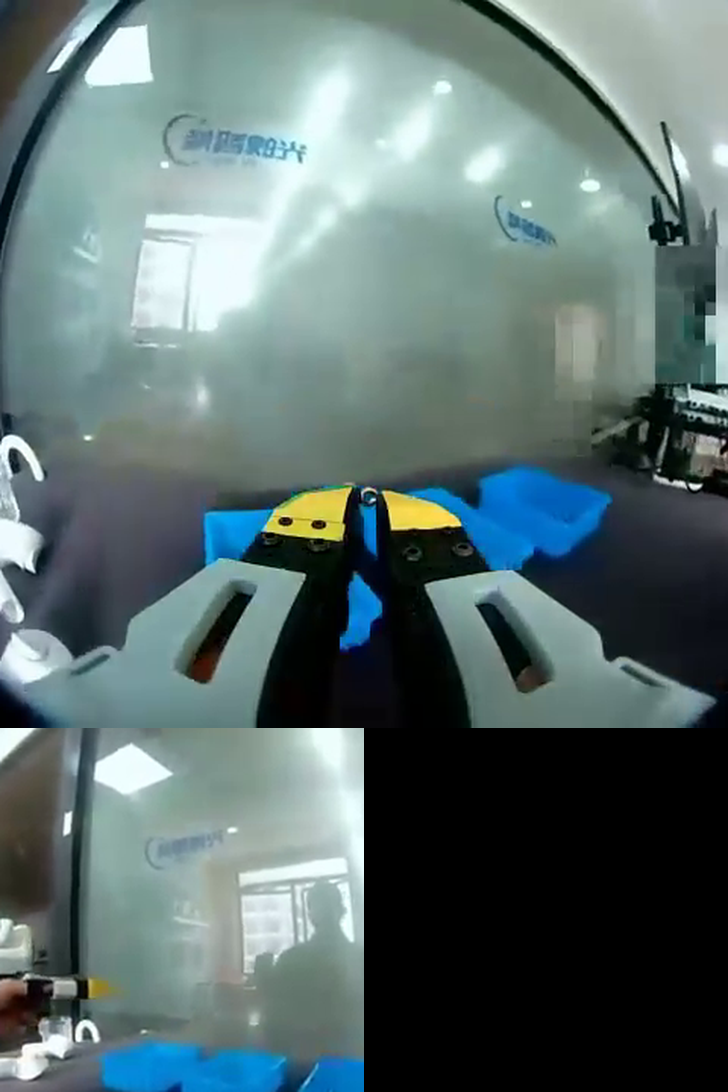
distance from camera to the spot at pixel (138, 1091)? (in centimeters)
46.8cm
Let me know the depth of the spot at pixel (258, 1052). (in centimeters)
68.9cm
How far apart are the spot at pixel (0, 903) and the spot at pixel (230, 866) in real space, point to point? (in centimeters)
127.8cm
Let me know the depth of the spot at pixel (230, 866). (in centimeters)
79.3cm
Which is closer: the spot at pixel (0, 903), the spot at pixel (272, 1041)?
the spot at pixel (272, 1041)
